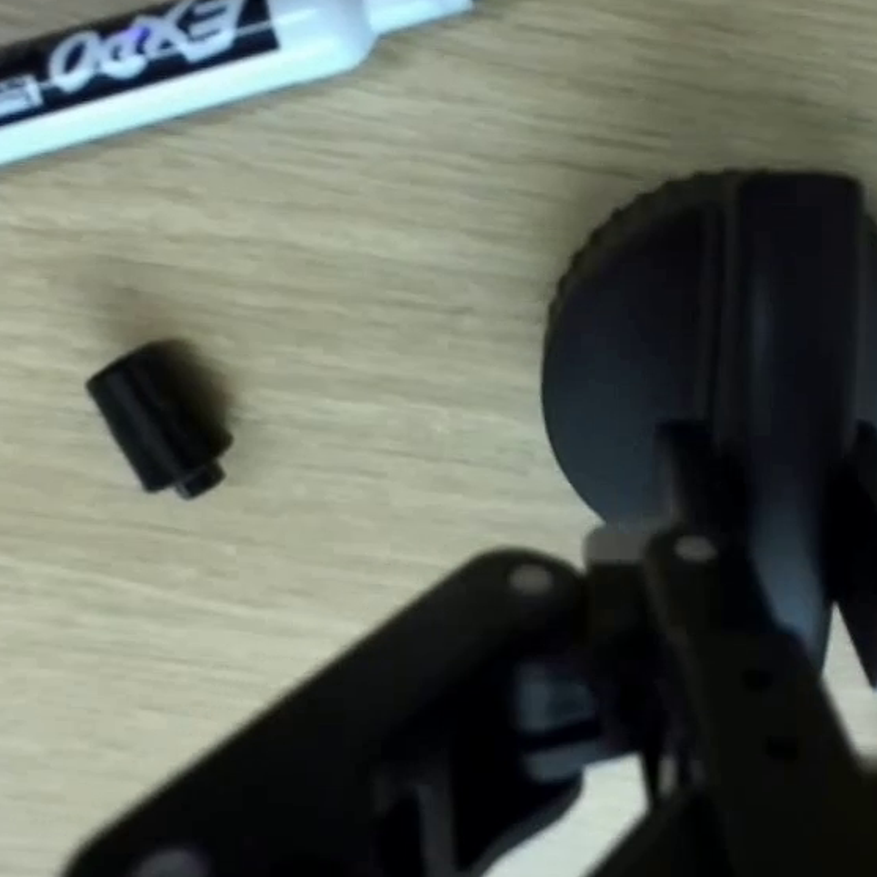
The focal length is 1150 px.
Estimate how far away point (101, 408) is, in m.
0.207
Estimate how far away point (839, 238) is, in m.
0.151
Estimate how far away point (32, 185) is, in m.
0.202
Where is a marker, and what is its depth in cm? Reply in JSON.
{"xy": [65, 88], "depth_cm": 17.8}
